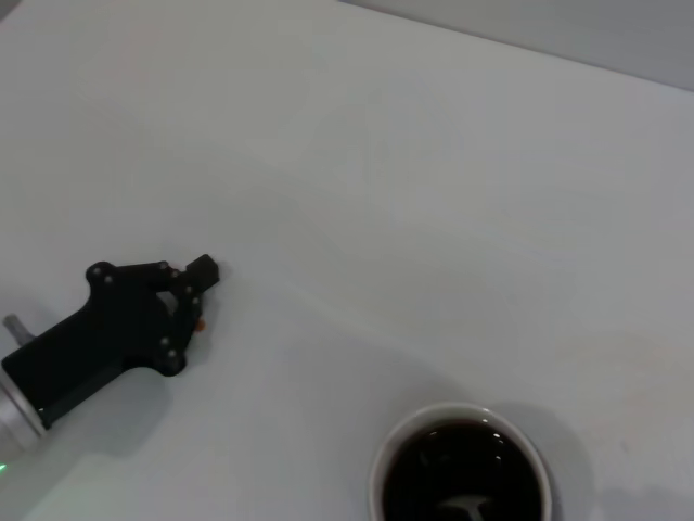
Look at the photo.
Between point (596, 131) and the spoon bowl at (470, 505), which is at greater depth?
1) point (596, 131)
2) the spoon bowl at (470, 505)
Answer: 1
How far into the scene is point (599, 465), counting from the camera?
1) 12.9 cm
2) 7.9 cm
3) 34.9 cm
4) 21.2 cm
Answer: 3
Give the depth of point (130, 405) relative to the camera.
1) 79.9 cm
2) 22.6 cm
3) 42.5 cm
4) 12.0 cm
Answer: 3
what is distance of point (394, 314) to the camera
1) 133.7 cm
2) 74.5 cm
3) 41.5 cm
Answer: 3
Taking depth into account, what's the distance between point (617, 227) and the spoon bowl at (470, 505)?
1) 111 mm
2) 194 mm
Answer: 2
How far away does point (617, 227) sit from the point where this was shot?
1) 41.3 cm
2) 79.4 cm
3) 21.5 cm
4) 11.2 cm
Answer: 1
